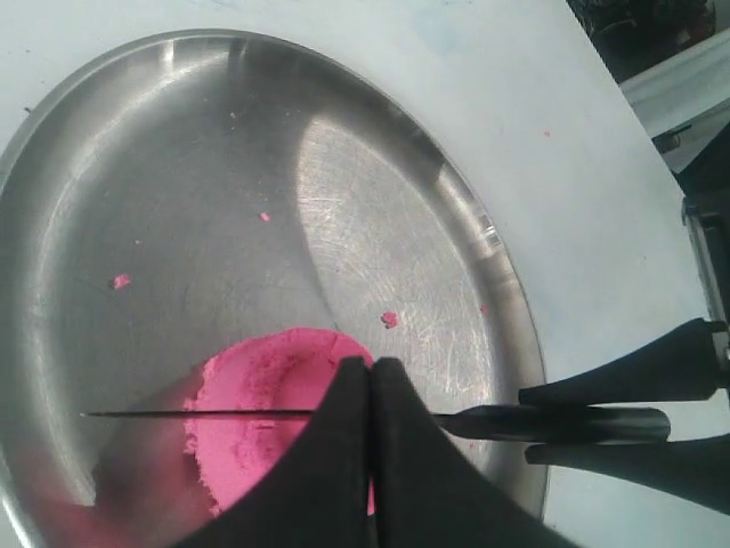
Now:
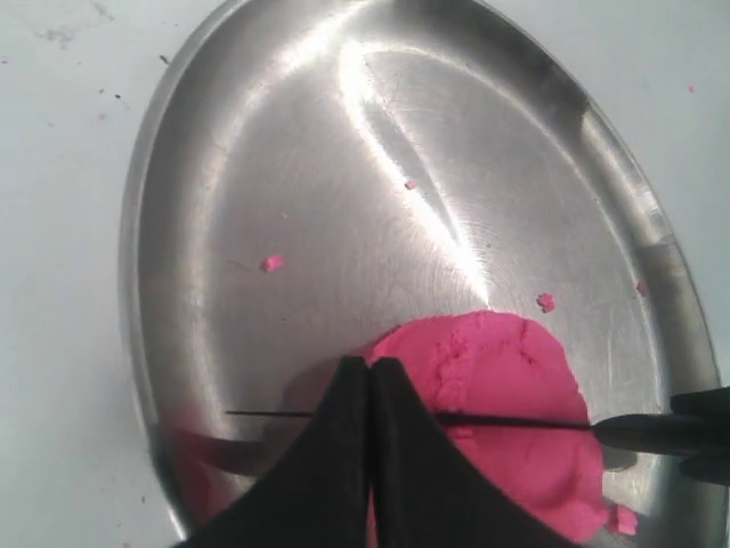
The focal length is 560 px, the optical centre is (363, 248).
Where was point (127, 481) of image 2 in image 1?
out of view
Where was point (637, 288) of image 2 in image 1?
[480, 309]
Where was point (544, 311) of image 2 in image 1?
[387, 327]
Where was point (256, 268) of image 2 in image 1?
[103, 286]
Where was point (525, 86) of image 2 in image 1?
[381, 136]
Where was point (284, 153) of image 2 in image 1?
[139, 187]
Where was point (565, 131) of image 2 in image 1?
[420, 178]
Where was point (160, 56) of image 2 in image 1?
[24, 108]
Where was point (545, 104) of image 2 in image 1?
[400, 152]
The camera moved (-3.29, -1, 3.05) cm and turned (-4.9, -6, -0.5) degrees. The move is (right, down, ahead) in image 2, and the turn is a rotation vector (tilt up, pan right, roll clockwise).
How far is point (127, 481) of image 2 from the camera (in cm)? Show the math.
Same point in image 1: out of view, so can't triangulate
Depth: about 12.4 cm
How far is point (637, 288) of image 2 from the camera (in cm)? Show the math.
Same point in image 1: (480, 309)
Lens distortion: small
Without the rotation = (480, 309) rotated by (4.9, 6, 0.5) degrees = (542, 263)
Disparity in x = 542 - 637 = -95 px
Pixels from centre = 542 - 363 = 179 px
Depth = (focal length * move right - pixels from centre * move ahead) / disparity = (560 * (-3.29) - 179 * 3.05) / (-95) = (-1842.4 - 545.95) / (-95) = -2388.35 / (-95) = 25.1 cm
